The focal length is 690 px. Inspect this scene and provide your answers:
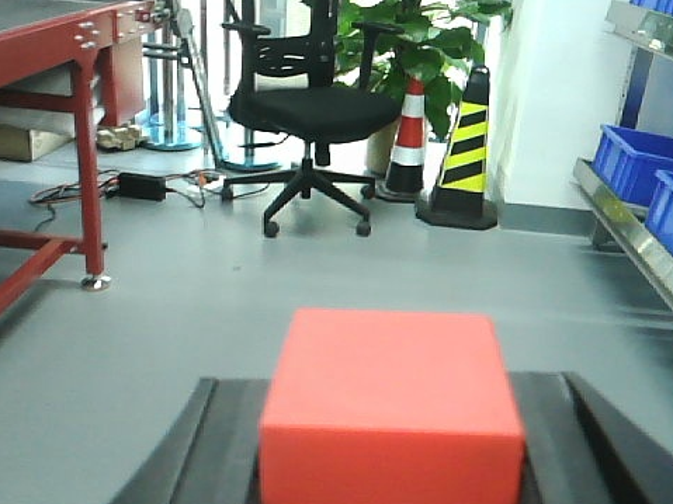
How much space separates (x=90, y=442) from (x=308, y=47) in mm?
1799

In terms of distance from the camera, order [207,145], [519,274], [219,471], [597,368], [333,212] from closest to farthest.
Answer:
1. [219,471]
2. [597,368]
3. [519,274]
4. [333,212]
5. [207,145]

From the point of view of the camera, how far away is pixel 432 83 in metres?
2.950

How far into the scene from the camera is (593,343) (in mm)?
2026

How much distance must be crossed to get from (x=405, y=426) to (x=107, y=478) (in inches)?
61.20

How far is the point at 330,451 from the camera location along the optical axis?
0.084 meters

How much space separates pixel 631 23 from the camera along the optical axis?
83.78 inches

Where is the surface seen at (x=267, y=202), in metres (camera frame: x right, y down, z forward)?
(-0.287, -0.208, 2.937)

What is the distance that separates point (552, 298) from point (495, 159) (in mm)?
868

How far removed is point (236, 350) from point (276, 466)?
1890 millimetres

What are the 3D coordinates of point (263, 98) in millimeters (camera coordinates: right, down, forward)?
(-268, -566, 2575)

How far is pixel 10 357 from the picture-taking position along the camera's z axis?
6.211 ft

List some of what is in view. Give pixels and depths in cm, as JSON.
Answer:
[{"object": "red block", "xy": [392, 410], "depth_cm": 8.7}]

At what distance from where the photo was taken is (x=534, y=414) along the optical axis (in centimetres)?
10.7

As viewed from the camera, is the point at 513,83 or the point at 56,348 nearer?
the point at 56,348

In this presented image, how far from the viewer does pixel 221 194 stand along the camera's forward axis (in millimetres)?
2953

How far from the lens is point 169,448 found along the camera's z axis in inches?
3.74

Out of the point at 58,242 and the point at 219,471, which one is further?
the point at 58,242
